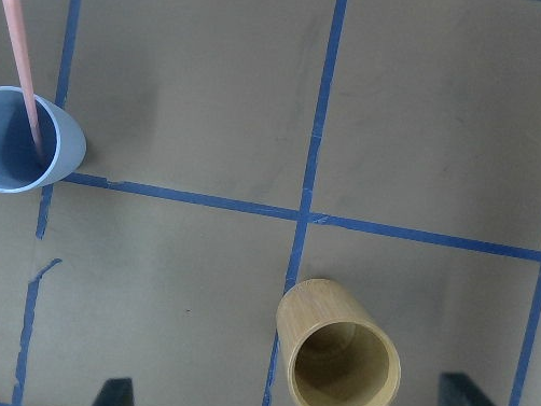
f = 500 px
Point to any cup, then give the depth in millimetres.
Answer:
(13, 148), 436 mm
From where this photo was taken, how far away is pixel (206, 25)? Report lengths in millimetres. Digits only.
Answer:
460
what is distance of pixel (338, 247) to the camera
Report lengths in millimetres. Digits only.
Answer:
479
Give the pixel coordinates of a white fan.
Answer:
Not in the image
